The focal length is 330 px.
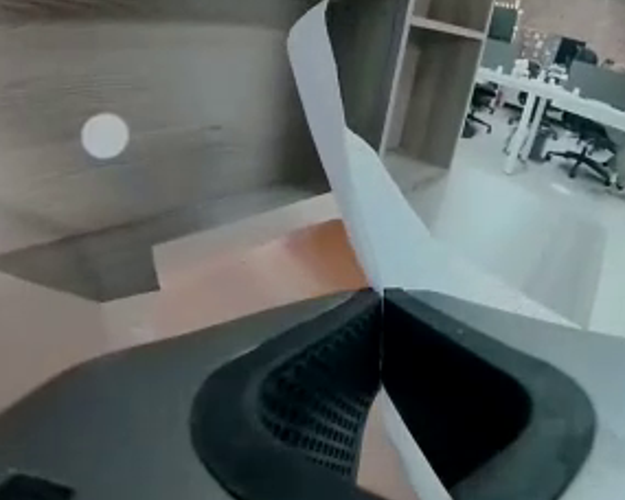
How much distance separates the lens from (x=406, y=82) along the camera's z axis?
59.2 cm

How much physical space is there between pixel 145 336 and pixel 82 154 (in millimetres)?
199

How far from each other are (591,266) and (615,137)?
3.06 m

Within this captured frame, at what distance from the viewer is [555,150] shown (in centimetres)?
282.5

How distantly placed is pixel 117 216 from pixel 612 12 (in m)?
5.88

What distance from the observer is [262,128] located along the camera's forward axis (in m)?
0.45

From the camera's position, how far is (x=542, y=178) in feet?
8.12

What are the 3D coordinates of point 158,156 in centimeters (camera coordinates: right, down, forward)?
(-18.7, -10.1, 38.2)

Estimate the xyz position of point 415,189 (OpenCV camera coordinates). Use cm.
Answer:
(17.3, -9.7, 53.9)

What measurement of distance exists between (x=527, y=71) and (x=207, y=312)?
2782mm

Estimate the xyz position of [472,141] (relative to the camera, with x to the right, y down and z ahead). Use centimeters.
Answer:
(157.9, -101.0, 289.8)

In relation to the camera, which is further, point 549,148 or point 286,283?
point 549,148

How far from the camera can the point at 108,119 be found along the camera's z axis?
319 millimetres

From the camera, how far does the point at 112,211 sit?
38.5 cm

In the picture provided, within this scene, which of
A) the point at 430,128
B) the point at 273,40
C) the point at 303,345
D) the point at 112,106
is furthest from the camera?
the point at 430,128

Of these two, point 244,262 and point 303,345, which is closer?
point 303,345

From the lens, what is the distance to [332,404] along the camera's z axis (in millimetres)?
98

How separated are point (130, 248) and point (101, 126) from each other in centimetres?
13.5

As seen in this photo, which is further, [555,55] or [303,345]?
[555,55]

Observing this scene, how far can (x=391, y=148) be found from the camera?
0.66 meters

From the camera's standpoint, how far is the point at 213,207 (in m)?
0.45

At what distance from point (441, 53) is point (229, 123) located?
433 millimetres

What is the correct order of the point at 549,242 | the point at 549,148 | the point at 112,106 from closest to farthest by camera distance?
the point at 112,106
the point at 549,242
the point at 549,148
